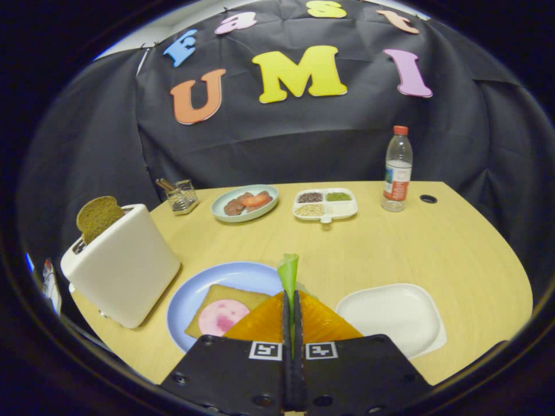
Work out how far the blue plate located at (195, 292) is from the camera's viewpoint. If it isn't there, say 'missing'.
25.7 cm.
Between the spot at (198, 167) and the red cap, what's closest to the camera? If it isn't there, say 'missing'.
The red cap.
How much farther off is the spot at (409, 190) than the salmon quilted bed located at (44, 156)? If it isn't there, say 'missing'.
missing
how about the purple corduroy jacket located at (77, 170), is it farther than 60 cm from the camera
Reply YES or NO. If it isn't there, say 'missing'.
missing
